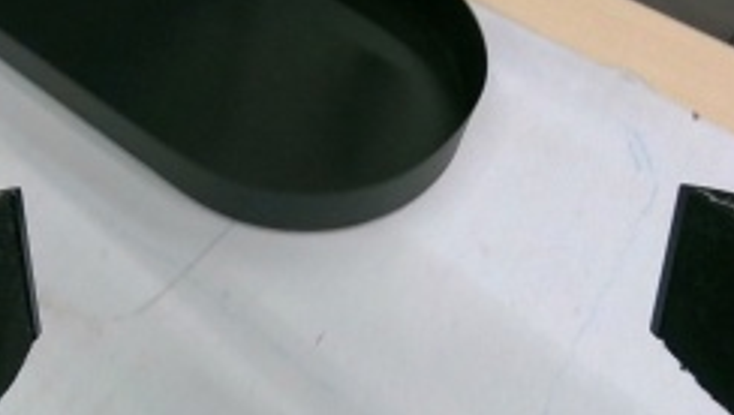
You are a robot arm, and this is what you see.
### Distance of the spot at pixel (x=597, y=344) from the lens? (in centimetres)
25.1

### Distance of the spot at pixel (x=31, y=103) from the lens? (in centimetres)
26.7

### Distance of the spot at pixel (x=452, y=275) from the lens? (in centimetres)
25.7

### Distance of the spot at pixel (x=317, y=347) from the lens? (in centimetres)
23.3

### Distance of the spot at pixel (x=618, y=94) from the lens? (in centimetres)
31.9

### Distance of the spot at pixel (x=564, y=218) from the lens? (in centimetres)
27.8

